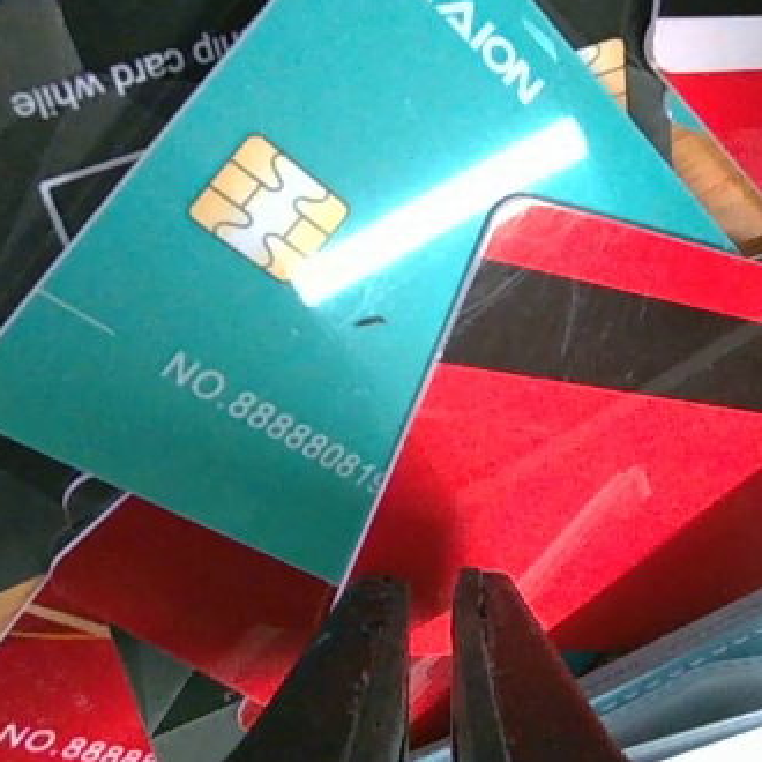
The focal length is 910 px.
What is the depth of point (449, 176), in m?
0.078
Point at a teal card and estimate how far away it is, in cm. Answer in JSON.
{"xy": [225, 352], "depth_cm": 7.6}
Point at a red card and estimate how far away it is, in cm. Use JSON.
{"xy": [45, 712], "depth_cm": 8.8}
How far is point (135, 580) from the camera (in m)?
0.085
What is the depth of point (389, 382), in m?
0.085
